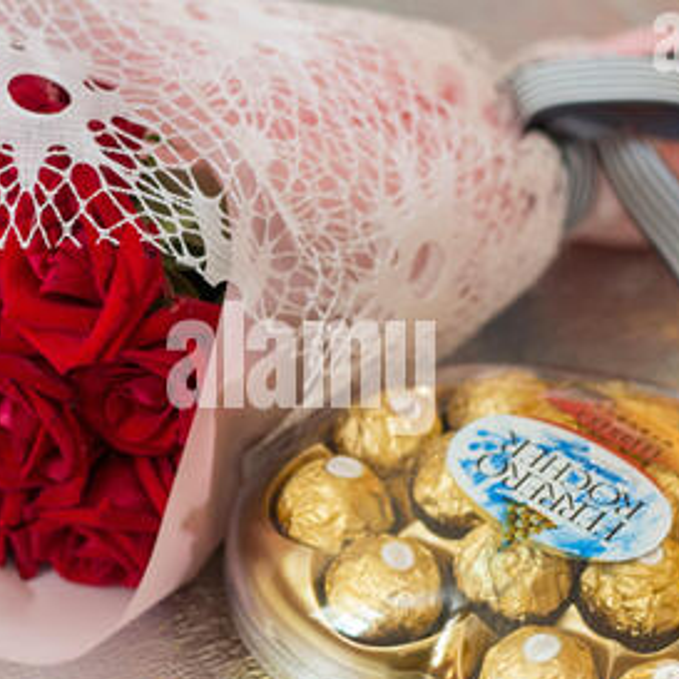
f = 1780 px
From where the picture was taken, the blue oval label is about 476 mm away.
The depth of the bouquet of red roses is 461 mm.
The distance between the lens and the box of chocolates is 462 mm.
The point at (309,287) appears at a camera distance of 494 mm.
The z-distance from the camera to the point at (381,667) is 460 mm.
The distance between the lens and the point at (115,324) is 443 mm.
